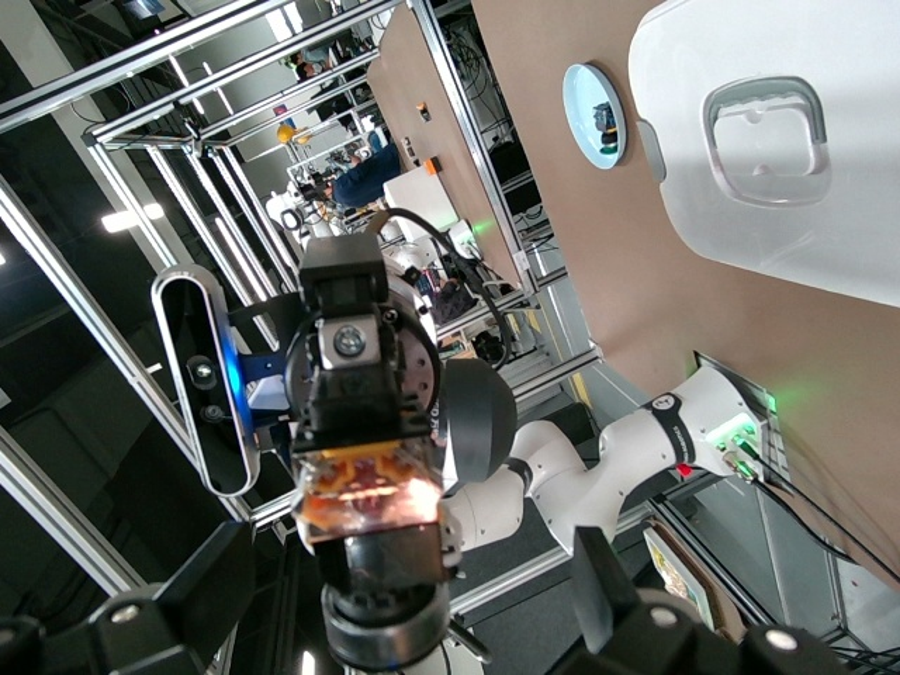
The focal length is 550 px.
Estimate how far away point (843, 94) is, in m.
0.33
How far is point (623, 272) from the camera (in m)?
1.18
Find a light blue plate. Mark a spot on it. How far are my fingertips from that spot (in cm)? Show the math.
Where the fingertips would meet: pixel (418, 537), depth ≈ 16.4 cm
Light blue plate: pixel (588, 87), depth ≈ 90.6 cm
Ahead = object depth − fingertip depth = 90.6 − 16.4 = 74.2 cm
Right of the fingertips ≈ 23.6 cm
Down from the fingertips ≈ -48.2 cm
Straight-line distance = √(ahead² + right² + down²) = √(74.2² + 23.6² + (-48.2)²) = 91.6 cm
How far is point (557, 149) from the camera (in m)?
1.22
